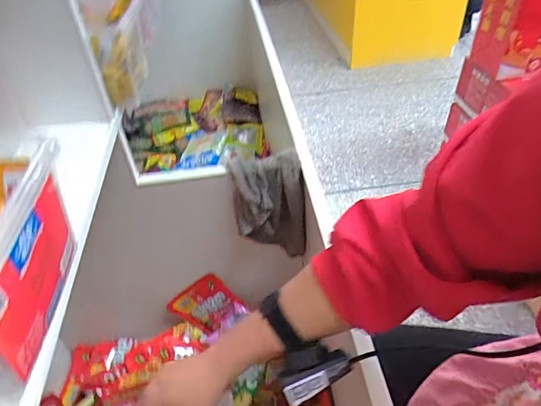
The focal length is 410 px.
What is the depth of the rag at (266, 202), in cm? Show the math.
Opposite edges: (289, 149), (290, 256)
True span ≈ 19.2 cm
Apparent span = √((290 − 289)² + (256 − 149)²) = 107 px
Distance = focal length × true span / apparent span = 410 × 19.2 / 107 = 73.6 cm
